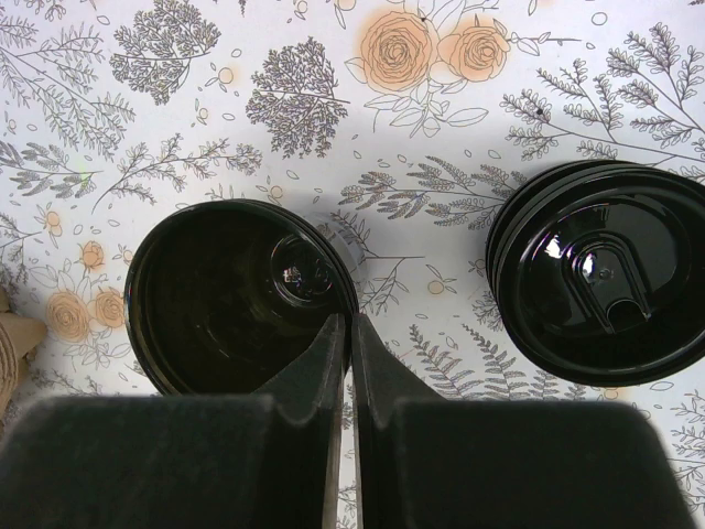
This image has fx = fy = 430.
From this vantage point, how far off is pixel <91, 347>?
[A] 74 mm
[B] 36 mm
[C] 314 mm
[D] 153 mm
Answer: [C] 314 mm
From this vantage point, how far off is pixel <665, 285>?
[A] 459 mm
[B] 287 mm
[C] 180 mm
Answer: [C] 180 mm
From this vantage point, how far off is pixel <25, 424>?
[A] 17 mm
[B] 4 mm
[C] 8 mm
[D] 33 mm
Answer: [D] 33 mm
From this vantage point, how far off is pixel <512, 205>?
[A] 760 mm
[B] 383 mm
[C] 193 mm
[D] 1508 mm
Answer: [C] 193 mm
From this vantage point, how far off is pixel <492, 94>?
[A] 107 mm
[B] 152 mm
[C] 217 mm
[D] 310 mm
Answer: [C] 217 mm
From this vantage point, how far off is pixel <261, 133>?
[A] 459 mm
[B] 250 mm
[C] 843 mm
[D] 1547 mm
Answer: [B] 250 mm
